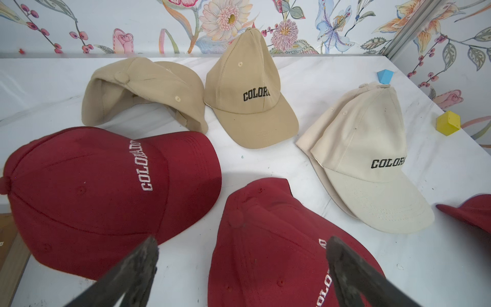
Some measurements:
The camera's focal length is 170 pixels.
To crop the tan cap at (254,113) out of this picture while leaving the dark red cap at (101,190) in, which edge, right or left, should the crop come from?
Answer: right
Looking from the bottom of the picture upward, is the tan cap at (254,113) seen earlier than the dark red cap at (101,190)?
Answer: no
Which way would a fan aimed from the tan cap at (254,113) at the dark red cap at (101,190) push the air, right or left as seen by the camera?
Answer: left
